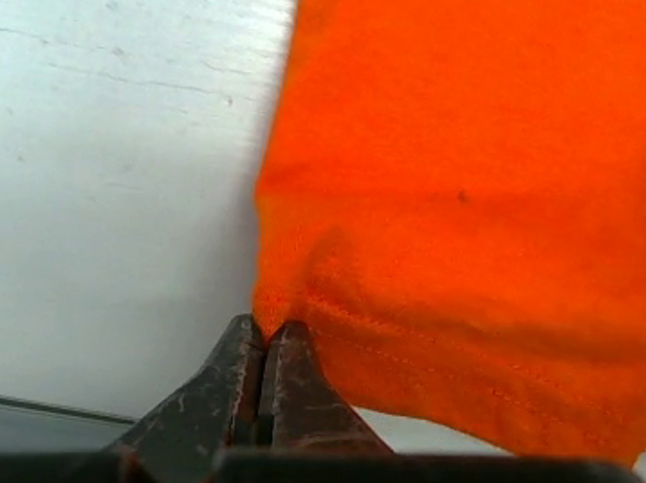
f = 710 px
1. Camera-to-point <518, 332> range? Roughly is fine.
18 cm
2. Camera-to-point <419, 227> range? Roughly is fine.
17 cm
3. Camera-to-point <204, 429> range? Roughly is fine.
9 cm
